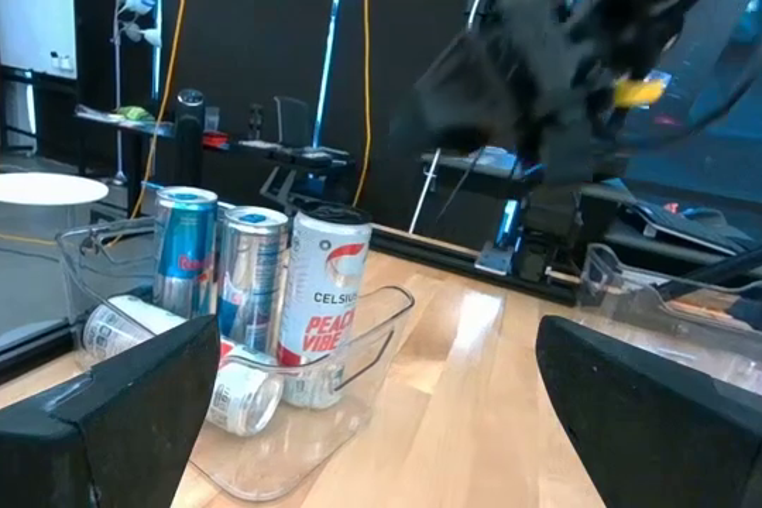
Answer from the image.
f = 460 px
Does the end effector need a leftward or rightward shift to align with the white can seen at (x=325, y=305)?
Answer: With respect to the fingers, the white can seen at (x=325, y=305) is located on the left.
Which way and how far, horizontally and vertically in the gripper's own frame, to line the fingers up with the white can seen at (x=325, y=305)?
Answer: The alignment correction needed for the white can seen at (x=325, y=305) in the tool frame is 0.4 inches left and 3.5 inches down.
